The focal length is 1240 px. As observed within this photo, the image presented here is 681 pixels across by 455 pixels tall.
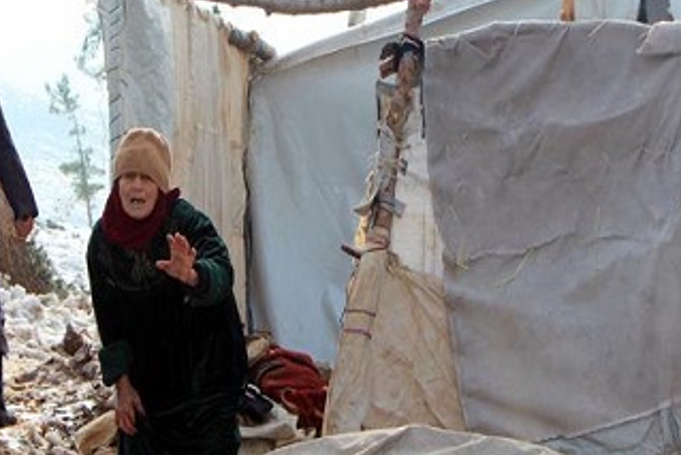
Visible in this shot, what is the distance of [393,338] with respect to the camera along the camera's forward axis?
3585mm

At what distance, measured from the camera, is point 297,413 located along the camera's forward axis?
462 centimetres

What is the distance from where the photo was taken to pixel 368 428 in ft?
11.7

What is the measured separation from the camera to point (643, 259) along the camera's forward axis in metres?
3.32

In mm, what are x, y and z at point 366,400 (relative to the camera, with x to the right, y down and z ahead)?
(75, 506, 3599)

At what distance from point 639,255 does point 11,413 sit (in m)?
3.06

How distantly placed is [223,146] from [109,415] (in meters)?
1.74

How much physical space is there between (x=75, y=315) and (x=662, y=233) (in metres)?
5.75

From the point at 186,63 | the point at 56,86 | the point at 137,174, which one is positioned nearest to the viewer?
the point at 137,174

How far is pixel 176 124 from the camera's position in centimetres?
516

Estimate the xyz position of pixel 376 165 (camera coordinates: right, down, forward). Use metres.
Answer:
(0.11, -0.19, 3.75)

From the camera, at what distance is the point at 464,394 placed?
3.49 metres

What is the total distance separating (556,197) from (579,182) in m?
0.08

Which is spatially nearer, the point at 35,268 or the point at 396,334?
the point at 396,334

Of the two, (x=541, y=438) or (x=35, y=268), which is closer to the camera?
(x=541, y=438)

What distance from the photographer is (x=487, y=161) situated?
11.7ft

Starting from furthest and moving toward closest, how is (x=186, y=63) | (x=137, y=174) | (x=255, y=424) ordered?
(x=186, y=63), (x=255, y=424), (x=137, y=174)

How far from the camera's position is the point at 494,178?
140 inches

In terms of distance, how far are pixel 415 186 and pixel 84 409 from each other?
244 cm

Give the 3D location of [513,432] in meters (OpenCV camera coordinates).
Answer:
(0.48, 0.57, 3.43)

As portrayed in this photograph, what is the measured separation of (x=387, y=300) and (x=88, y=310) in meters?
5.54

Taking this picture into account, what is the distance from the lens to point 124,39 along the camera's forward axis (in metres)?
4.99

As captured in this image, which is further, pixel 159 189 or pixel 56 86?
pixel 56 86
